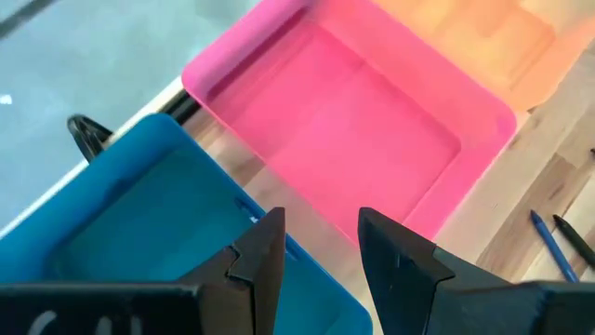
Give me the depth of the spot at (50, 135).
119.5 cm

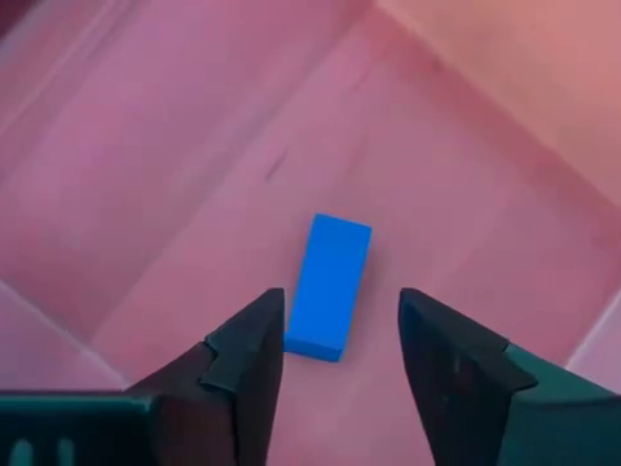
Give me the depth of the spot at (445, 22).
15.9 cm

